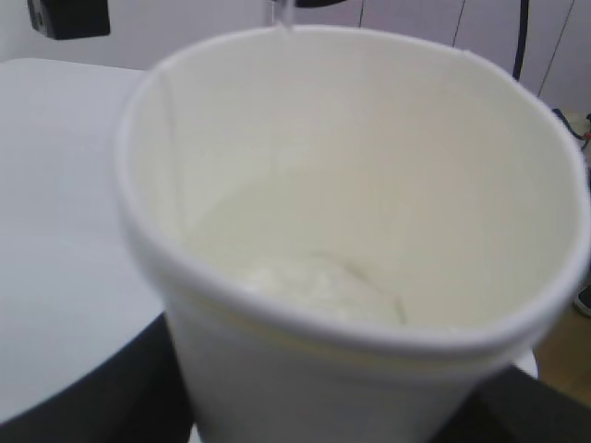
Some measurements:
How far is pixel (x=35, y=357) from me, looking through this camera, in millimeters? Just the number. 230
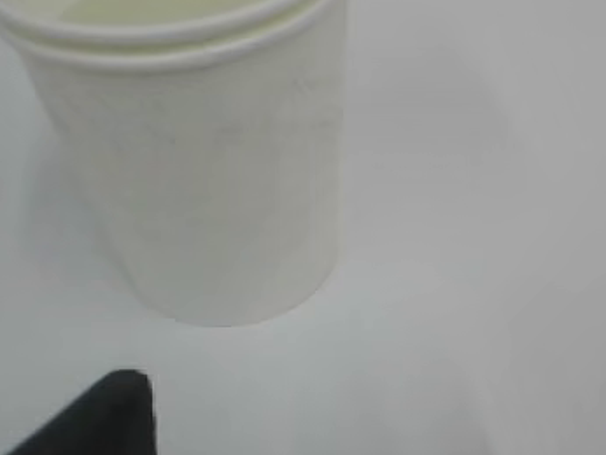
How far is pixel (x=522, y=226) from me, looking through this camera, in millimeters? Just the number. 221
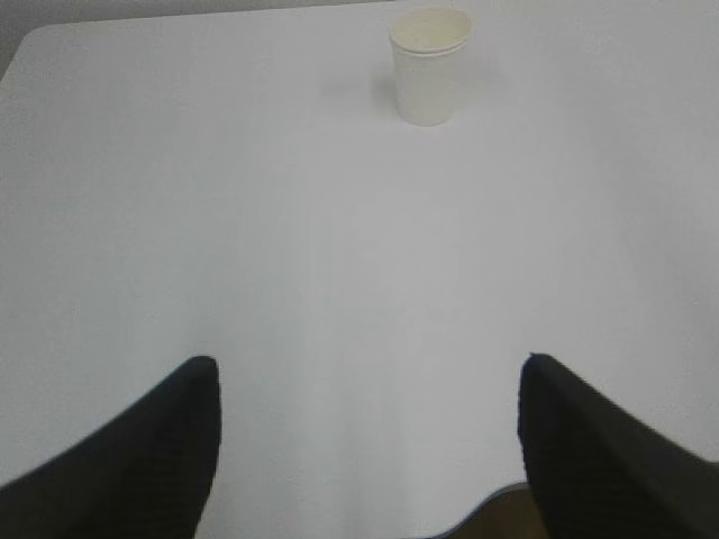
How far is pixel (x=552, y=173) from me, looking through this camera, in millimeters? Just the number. 485
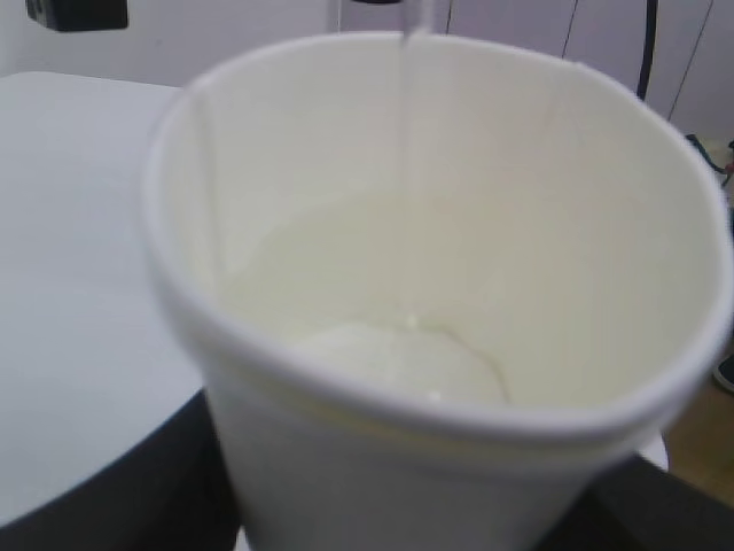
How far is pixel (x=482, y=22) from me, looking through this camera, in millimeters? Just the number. 1659
